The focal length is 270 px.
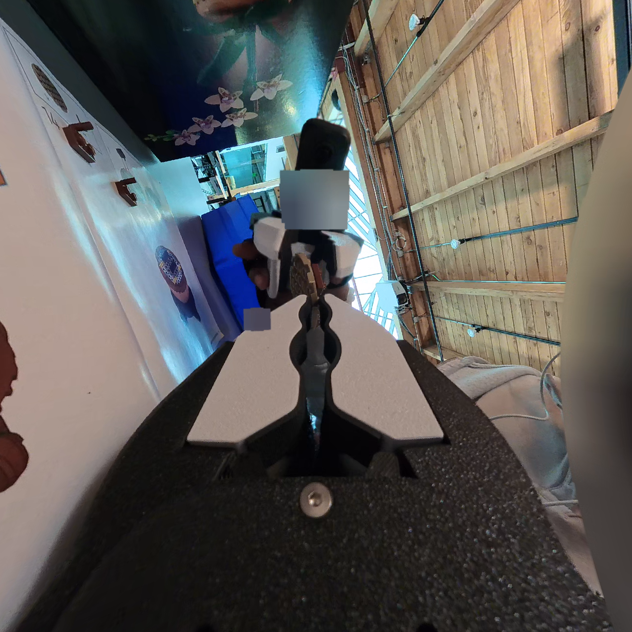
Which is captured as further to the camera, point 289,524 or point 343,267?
point 343,267

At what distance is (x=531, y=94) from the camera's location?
93.96 inches

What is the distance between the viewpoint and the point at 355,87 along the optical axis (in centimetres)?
407.3

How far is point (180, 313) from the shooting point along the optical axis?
0.197m

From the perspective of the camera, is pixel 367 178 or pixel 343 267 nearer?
pixel 343 267

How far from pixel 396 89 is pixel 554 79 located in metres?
2.313

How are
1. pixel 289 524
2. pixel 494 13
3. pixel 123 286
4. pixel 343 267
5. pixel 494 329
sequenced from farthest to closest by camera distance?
pixel 494 329 > pixel 494 13 > pixel 343 267 > pixel 123 286 > pixel 289 524

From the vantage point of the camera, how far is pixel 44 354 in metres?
0.068

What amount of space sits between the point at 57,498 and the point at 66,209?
0.293 ft

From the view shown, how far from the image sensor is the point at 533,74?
232.6 cm

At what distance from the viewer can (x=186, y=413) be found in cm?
7.1

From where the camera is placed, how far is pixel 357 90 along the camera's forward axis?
4078 millimetres

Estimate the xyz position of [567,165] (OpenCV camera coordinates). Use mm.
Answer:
(2179, -1299, 2293)

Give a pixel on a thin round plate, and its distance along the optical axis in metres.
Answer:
(302, 277), 0.148 metres

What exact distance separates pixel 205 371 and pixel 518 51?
3.787 meters

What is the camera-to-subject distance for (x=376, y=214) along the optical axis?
14.949 feet

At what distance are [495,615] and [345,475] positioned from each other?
0.176 meters

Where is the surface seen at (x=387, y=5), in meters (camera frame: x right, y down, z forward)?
(0.932, -4.061, 3.467)
